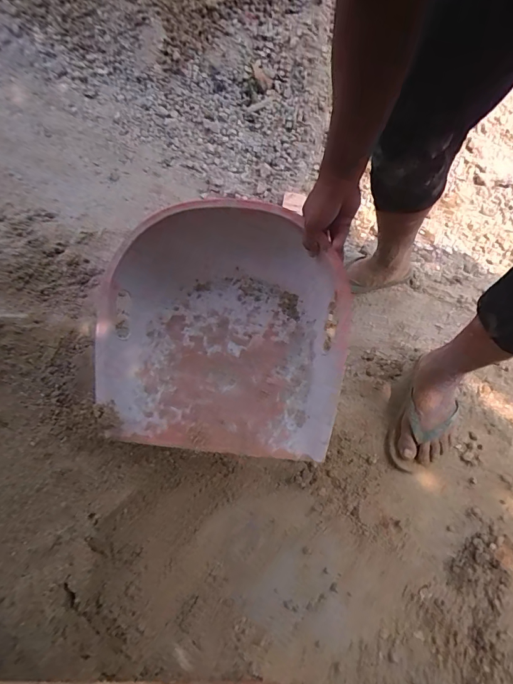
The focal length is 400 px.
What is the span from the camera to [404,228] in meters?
0.779

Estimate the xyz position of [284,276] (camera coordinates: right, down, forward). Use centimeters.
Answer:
(5.4, -12.6, 76.0)

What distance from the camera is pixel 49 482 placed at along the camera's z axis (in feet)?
2.174

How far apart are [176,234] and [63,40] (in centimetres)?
126.2

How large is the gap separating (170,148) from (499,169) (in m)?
0.945

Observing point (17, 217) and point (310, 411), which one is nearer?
point (310, 411)

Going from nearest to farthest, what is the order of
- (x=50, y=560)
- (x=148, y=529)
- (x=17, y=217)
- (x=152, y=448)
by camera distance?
1. (x=50, y=560)
2. (x=148, y=529)
3. (x=152, y=448)
4. (x=17, y=217)

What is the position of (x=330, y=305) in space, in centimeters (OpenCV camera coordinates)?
(12.6, -6.1, 66.9)

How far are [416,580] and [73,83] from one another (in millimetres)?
1732

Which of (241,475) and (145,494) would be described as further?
(241,475)

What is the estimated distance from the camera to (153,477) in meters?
0.724

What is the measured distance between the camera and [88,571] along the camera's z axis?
1.943ft

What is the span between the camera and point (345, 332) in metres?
0.634

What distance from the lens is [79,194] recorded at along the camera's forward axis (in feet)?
3.780

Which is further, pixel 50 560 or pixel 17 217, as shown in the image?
pixel 17 217

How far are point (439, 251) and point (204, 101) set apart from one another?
83.9 centimetres

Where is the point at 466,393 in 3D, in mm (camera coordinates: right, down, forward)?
(455, 111, 851)

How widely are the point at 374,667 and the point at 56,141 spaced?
5.100 feet

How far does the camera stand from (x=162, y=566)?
2.203 ft

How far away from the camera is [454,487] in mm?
780

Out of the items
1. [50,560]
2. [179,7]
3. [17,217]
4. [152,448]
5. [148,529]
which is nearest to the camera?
[50,560]

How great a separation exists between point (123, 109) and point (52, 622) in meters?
1.360

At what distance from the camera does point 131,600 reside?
617 mm
